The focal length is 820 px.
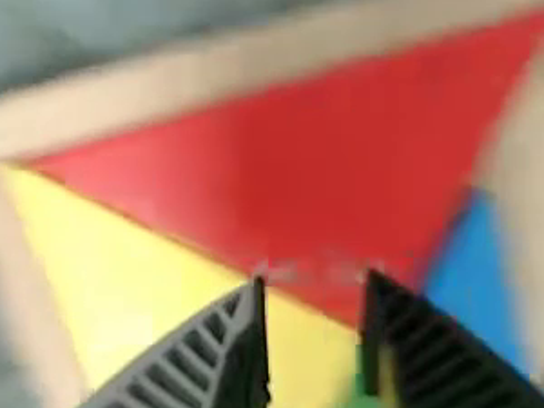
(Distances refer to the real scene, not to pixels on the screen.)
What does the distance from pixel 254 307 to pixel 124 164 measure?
2.9cm

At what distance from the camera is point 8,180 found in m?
0.126

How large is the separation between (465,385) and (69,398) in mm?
68

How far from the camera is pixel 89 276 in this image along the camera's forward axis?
0.427 ft

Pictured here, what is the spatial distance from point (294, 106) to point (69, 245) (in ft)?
0.133

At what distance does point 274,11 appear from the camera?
12.1 centimetres

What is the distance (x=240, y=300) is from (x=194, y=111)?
29 millimetres

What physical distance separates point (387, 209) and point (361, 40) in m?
0.026

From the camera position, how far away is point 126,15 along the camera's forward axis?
122 millimetres

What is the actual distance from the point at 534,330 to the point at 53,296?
7.7 centimetres

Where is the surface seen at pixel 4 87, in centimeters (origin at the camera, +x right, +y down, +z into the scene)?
(-4.0, -1.7, 12.7)

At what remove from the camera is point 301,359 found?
0.133 metres

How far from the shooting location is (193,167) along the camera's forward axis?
125 mm

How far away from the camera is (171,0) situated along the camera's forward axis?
121 mm

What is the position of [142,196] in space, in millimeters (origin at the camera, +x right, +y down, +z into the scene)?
(-19, -1, 126)

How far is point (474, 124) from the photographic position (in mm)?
121

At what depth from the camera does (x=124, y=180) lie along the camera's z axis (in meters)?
0.126

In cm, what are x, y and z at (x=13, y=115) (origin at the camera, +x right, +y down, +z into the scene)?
(-3.7, -1.3, 12.3)
